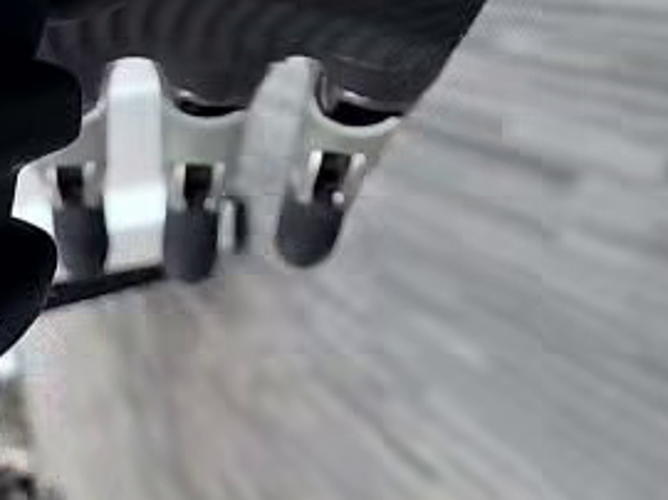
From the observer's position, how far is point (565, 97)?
2.977 feet

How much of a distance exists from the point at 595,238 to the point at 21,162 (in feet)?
2.875

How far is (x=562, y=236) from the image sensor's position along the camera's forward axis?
36.60 inches

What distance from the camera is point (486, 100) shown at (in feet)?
3.307

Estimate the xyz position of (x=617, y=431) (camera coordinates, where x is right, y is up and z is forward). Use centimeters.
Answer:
(31.7, -20.9, 89.8)

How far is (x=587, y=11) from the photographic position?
871 millimetres

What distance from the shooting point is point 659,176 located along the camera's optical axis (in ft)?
2.698

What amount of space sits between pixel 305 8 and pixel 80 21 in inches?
1.58

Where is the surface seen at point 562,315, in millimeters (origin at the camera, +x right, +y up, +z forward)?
(266, -81, 945)

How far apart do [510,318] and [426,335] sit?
19.0 cm

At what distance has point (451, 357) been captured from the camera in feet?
3.762

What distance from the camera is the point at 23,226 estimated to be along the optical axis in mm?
79

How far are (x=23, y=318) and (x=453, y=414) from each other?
1132 millimetres

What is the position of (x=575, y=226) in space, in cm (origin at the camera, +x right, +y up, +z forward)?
(26.6, 2.2, 91.4)

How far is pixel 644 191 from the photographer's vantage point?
837mm

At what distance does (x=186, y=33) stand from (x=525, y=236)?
928mm

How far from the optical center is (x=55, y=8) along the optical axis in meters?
0.067
